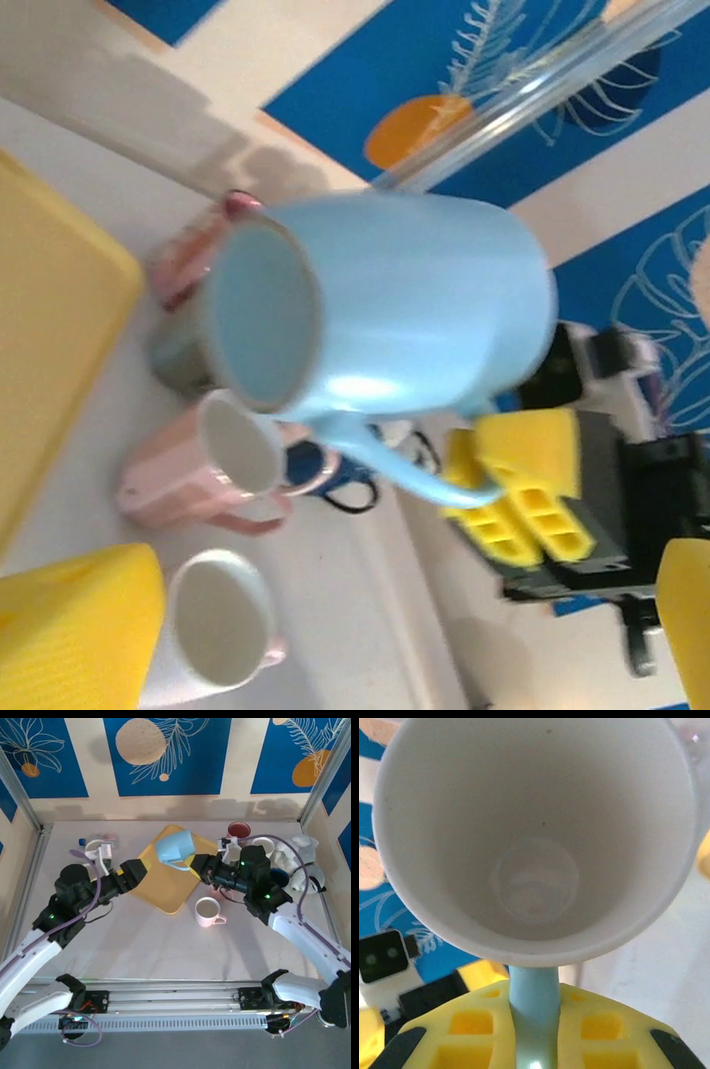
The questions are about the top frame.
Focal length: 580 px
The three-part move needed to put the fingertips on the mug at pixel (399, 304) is 2 mm left, 13 mm up and 85 mm forward.
